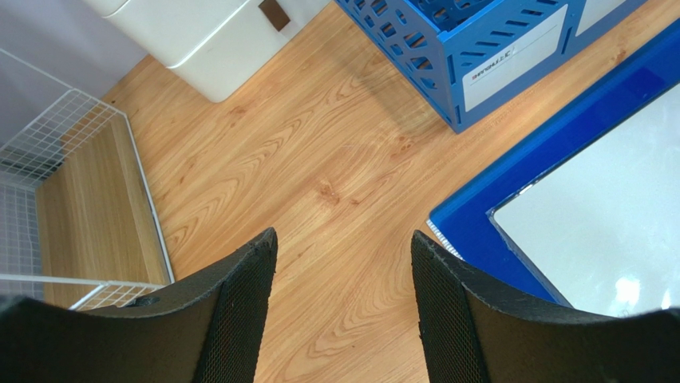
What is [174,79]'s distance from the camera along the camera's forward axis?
1.680 feet

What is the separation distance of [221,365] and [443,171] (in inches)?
10.64

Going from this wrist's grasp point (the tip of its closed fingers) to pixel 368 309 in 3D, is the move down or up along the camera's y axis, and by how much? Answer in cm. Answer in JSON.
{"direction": "down", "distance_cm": 8.2}

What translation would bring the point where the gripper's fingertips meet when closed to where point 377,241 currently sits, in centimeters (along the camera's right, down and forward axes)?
(3.1, 2.4, 16.9)

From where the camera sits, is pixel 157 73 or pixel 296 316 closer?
pixel 296 316

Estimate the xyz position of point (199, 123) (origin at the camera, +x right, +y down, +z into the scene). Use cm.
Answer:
(-19.6, -9.6, 46.0)

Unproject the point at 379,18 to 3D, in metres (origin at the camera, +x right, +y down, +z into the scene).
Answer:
(0.029, -0.154, 0.299)

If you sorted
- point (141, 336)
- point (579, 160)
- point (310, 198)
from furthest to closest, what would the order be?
point (310, 198) → point (579, 160) → point (141, 336)

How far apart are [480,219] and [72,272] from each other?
1.649ft

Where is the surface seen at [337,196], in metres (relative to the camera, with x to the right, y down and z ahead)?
(-0.009, 0.002, 0.349)

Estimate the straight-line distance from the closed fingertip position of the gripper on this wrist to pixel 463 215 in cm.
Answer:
17.8

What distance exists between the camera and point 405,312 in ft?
0.952

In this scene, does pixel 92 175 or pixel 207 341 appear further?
pixel 92 175

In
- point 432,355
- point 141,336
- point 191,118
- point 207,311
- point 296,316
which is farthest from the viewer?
point 191,118

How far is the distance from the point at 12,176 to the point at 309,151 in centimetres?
49.4

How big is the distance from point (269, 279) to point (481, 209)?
0.708 ft

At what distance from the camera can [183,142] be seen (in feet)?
1.509

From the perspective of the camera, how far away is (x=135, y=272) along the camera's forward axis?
0.401m

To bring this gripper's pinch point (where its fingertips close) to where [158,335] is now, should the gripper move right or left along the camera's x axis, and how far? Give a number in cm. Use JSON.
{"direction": "left", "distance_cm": 2.9}

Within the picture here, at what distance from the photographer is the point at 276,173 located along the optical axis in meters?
0.386

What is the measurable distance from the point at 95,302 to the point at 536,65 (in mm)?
461

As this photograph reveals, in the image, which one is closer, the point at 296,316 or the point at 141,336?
the point at 141,336

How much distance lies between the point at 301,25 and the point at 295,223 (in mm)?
259

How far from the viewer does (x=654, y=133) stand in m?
0.258

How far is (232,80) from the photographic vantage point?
1.443ft

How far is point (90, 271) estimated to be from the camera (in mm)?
432

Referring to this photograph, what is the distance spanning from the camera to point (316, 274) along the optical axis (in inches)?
13.02
